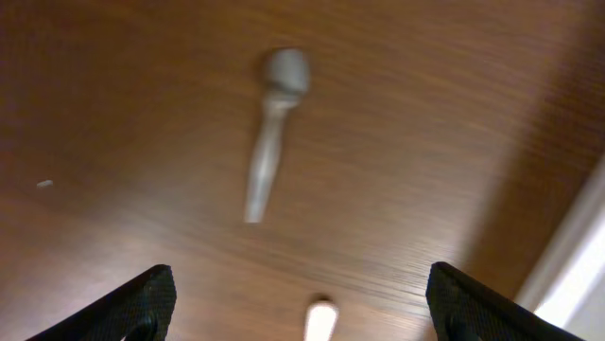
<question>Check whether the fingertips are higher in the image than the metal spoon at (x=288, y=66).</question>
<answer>no</answer>
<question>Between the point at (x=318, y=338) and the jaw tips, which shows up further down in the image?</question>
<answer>the point at (x=318, y=338)</answer>
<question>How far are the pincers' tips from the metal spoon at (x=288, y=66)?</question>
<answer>163 mm</answer>
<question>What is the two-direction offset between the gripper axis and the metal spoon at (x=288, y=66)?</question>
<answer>10 mm left, 43 mm up</answer>
